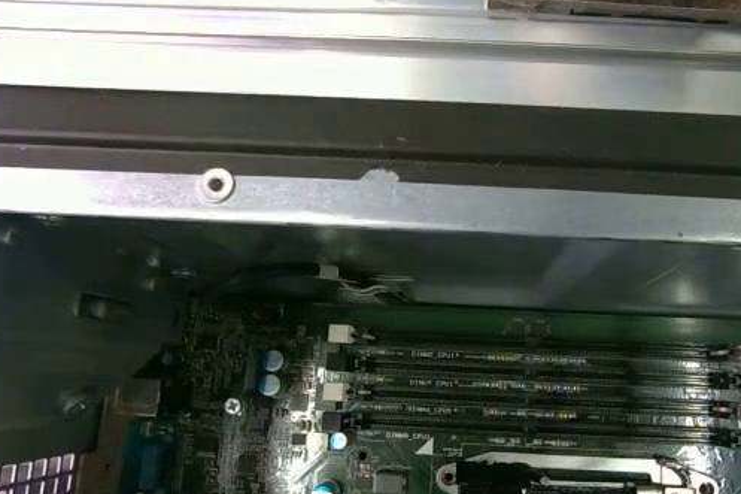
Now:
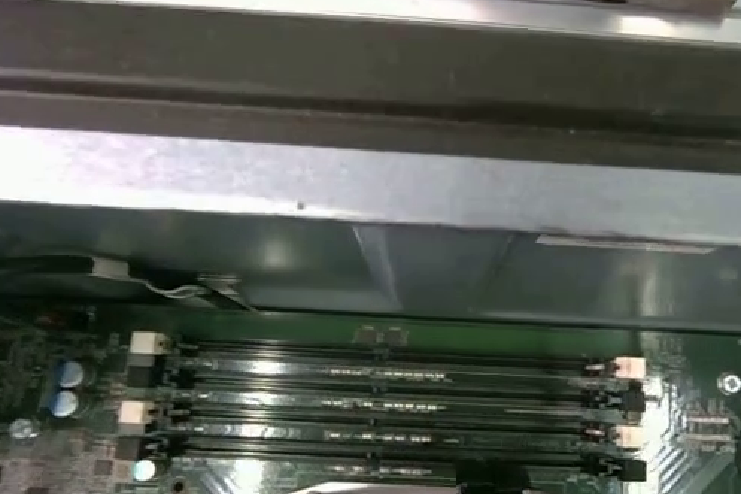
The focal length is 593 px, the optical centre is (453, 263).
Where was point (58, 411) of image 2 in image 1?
[267, 391]
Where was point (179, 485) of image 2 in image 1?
[363, 454]
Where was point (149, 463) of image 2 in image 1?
[342, 435]
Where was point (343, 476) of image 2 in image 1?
[502, 447]
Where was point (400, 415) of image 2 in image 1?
[548, 395]
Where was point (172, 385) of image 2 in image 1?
[360, 369]
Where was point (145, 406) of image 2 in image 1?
[343, 387]
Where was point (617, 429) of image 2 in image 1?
out of view
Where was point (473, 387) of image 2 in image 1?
[611, 370]
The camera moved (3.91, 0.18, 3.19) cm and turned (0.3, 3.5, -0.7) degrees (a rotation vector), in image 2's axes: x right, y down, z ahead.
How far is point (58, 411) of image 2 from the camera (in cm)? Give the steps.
Same point in image 1: (267, 391)
Lens distortion: small
Corrected for the turn = (267, 391) rotated by (-0.3, -3.5, 0.7) degrees = (225, 394)
Shift in x = 225 − 58 = 167 px
Pixels from centre = 225 − 453 = -228 px
Depth = (focal length × move right − pixels from centre × move ahead) ÷ shift = (593 × 3.91 − (-228) × 3.19) ÷ 167 = (2318.63 − (-727.32)) ÷ 167 = 3045.95 ÷ 167 = 18.2 cm
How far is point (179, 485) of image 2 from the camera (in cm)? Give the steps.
Same point in image 1: (363, 454)
Lens distortion: small
Corrected for the turn = (363, 454) rotated by (-0.3, -3.5, 0.7) degrees = (323, 458)
Shift in x = 323 − 179 = 144 px
Pixels from centre = 323 − 453 = -130 px
Depth = (focal length × move right − pixels from centre × move ahead) ÷ shift = (593 × 3.91 − (-130) × 3.19) ÷ 144 = (2318.63 − (-414.7)) ÷ 144 = 2733.33 ÷ 144 = 19.0 cm
